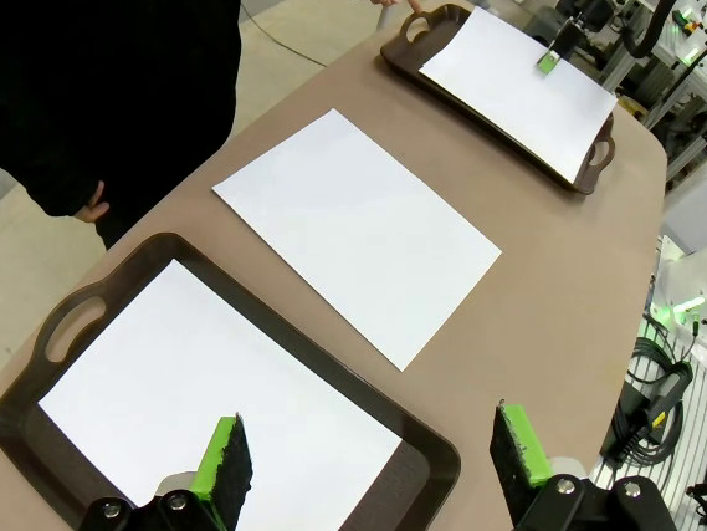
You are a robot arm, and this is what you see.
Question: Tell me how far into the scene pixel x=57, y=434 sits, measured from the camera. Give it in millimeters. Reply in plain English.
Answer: The distance from the camera to pixel x=57, y=434 is 340 millimeters.

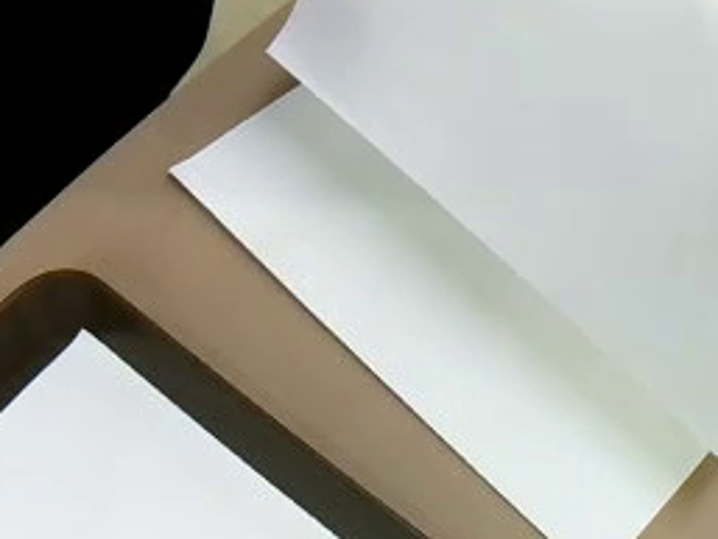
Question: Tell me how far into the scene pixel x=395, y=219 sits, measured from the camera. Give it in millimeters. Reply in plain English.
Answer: The distance from the camera to pixel x=395, y=219 is 515 millimeters.

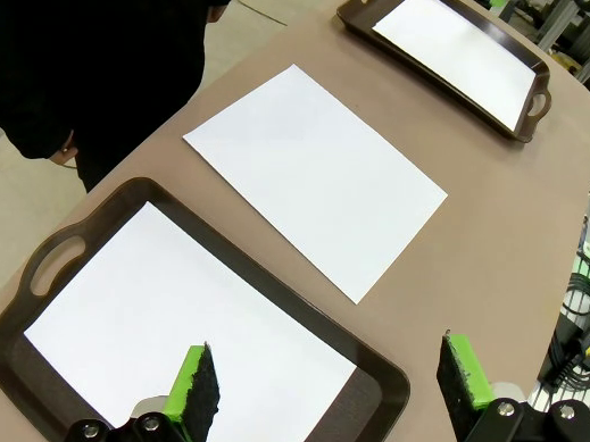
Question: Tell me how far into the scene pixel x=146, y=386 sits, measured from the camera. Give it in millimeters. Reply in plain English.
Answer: The distance from the camera to pixel x=146, y=386 is 370 millimeters.

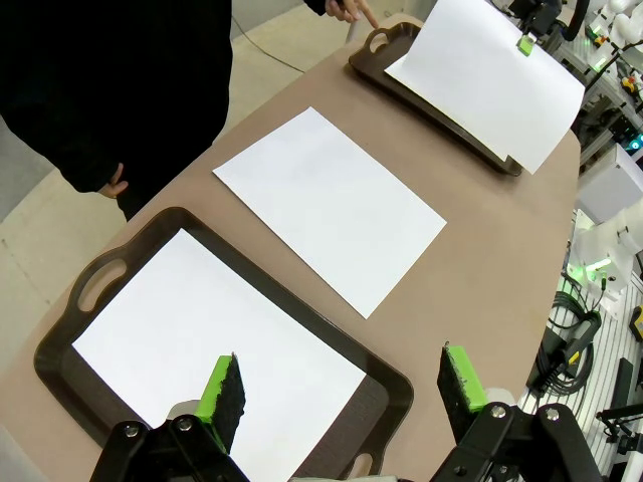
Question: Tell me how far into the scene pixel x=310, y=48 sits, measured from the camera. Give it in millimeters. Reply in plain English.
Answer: The distance from the camera to pixel x=310, y=48 is 1979 millimeters.

